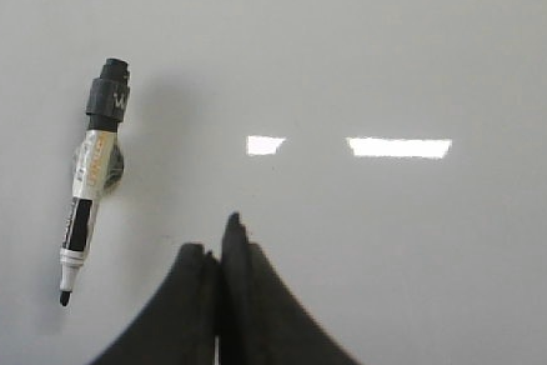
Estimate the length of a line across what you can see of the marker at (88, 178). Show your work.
Physical size ≈ 13.8 cm
Endpoints: (60, 301), (117, 60)
Size in pixels = √((117 - 60)² + (301 - 60)²) = 248 px
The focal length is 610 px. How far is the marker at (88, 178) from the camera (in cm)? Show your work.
Distance from the camera = focal length × physical size / size in pixels = 610 × 13.8 / 248 = 33.9 cm
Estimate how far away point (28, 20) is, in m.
0.371
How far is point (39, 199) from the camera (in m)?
0.361
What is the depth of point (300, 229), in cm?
36.2
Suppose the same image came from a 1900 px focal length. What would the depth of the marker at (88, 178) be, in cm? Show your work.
Distance from the camera = focal length × physical size / size in pixels = 1900 × 13.8 / 248 = 105.7 cm
